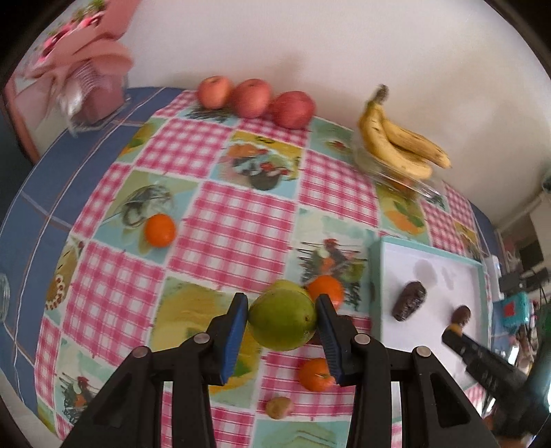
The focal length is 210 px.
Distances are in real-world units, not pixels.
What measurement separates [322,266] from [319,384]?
0.420 feet

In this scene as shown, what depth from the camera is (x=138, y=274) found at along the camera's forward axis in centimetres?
18.5

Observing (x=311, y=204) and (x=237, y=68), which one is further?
(x=237, y=68)

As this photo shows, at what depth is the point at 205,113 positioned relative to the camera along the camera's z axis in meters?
0.310

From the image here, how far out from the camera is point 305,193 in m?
0.269

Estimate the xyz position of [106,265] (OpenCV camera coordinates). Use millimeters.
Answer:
(-193, 26, 177)

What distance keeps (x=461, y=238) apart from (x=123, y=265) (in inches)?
22.78

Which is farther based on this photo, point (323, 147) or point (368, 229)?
point (323, 147)

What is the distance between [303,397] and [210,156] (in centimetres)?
31.2

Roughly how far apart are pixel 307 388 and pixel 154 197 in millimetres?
269

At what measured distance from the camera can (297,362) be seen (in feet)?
0.609

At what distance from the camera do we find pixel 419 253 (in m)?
0.257

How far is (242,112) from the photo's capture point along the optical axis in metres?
0.308

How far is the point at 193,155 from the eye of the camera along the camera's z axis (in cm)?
25.9

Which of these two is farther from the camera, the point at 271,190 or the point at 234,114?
the point at 234,114

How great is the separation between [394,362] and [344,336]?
2.4 centimetres

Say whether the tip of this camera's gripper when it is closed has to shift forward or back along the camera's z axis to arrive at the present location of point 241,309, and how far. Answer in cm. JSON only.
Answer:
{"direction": "back", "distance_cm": 3.2}

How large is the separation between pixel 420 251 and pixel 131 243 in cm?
37.3

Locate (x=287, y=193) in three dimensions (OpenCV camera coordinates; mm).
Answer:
(10, -62, 263)

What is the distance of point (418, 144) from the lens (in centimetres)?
27.1

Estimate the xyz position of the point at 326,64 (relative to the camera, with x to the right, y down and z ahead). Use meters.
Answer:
(0.087, -0.327, 0.279)

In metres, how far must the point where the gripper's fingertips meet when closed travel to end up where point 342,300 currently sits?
0.095

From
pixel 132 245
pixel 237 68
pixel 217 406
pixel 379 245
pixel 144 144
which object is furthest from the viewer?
pixel 237 68

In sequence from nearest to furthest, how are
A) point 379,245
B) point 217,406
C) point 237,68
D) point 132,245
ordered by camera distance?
point 217,406
point 132,245
point 379,245
point 237,68

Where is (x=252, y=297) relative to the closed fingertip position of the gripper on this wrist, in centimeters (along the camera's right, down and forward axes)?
(-2.6, 2.0, 7.4)

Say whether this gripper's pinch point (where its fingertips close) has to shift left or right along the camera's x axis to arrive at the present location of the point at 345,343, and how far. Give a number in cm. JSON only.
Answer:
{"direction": "right", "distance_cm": 2.6}

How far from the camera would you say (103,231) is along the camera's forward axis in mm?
191
